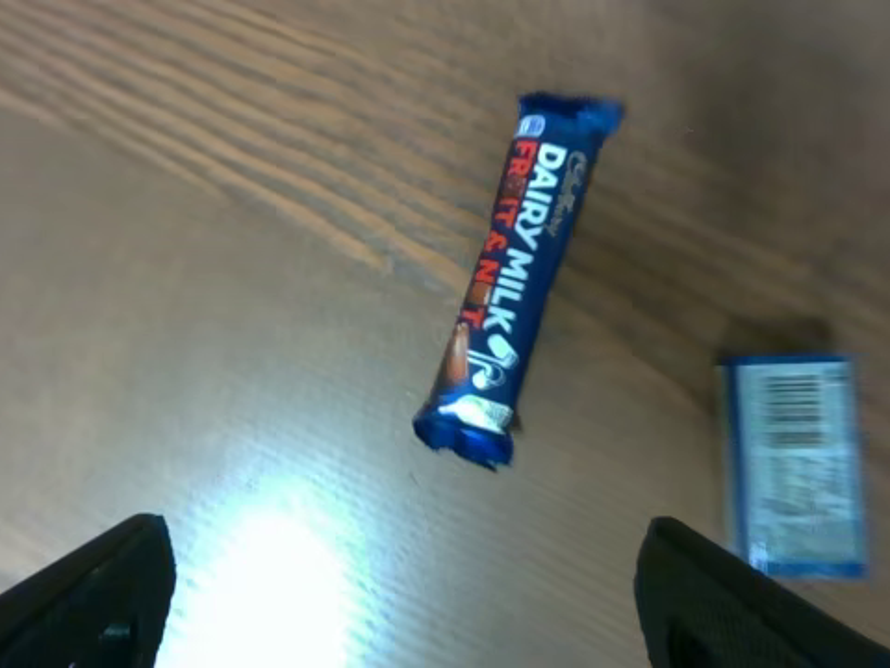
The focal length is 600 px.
(1) Measure longest side of the small blue packet at column 796, row 461.
Solution: About 78 mm.
(2) dist the small blue packet at column 796, row 461 to the blue Dairy Milk bar at column 514, row 279?
Solution: Roughly 116 mm.
